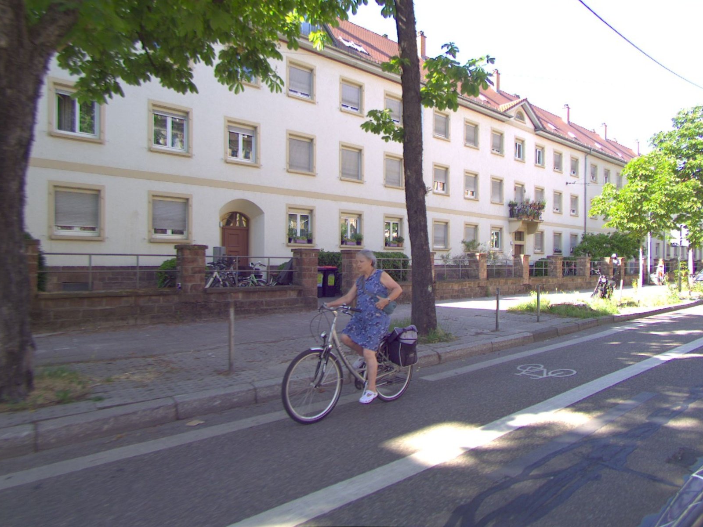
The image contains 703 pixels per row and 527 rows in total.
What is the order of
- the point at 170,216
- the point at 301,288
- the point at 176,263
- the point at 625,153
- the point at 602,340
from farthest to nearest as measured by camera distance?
the point at 625,153 > the point at 170,216 > the point at 301,288 > the point at 176,263 > the point at 602,340

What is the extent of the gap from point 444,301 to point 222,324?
742 cm

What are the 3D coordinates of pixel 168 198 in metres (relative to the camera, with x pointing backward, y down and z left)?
(-15.24, -2.19, 6.40)

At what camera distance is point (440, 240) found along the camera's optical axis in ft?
79.3

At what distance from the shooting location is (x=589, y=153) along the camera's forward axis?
115 ft

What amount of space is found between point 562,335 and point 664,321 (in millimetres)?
3941

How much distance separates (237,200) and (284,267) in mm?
6082

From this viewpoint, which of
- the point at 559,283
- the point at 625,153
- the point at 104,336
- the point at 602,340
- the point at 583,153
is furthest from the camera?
the point at 625,153

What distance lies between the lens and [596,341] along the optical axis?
8.53 metres

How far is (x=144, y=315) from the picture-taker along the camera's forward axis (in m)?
8.97

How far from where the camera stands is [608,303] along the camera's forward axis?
1185 cm

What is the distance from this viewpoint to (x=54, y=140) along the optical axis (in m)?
13.1

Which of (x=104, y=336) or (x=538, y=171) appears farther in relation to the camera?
(x=538, y=171)

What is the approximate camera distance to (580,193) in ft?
113

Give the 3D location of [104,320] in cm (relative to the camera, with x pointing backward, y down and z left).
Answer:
(-853, 107, 480)

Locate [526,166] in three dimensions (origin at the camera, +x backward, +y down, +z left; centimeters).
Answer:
(-2939, -632, -1187)

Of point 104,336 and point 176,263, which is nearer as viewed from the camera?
point 104,336

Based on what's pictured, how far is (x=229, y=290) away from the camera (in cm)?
1016

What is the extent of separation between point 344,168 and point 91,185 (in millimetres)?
10225

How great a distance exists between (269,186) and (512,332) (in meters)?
11.7

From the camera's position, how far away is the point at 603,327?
405 inches

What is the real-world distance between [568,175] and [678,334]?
88.4 ft
